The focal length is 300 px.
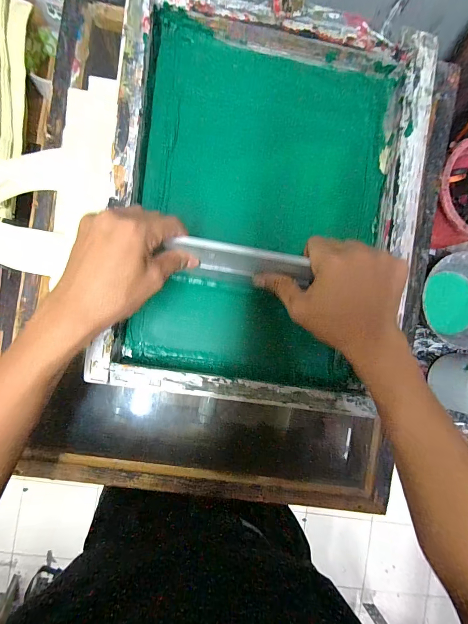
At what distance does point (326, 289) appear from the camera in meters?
0.279

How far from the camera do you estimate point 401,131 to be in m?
0.390

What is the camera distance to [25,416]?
0.738ft

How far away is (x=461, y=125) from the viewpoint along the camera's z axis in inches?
20.80

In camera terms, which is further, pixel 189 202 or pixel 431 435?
pixel 189 202

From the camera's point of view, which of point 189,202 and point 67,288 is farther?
point 189,202

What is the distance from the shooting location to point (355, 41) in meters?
0.382

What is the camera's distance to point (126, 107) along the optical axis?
0.335 meters

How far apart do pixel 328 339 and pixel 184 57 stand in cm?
37.1

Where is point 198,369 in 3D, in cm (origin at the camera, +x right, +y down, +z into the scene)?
(-4.4, 7.2, 36.8)

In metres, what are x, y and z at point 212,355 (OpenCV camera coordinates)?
(-0.027, 0.055, 0.370)

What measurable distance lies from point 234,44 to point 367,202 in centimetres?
24.9

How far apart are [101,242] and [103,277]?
0.089 feet

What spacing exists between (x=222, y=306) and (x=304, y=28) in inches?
12.77

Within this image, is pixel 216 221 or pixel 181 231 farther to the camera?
pixel 216 221

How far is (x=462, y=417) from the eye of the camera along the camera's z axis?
0.569 m

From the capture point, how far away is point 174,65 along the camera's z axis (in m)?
0.380

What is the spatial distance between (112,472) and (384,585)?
1500 millimetres

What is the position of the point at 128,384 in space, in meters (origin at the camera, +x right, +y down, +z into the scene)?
(-0.117, 0.080, 0.322)

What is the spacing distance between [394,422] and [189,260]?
0.241 meters

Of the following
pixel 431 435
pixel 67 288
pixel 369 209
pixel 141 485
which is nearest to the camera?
pixel 67 288

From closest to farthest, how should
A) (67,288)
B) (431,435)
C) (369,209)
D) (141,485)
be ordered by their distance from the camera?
1. (67,288)
2. (431,435)
3. (141,485)
4. (369,209)

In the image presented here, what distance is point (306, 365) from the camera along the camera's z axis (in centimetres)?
36.1
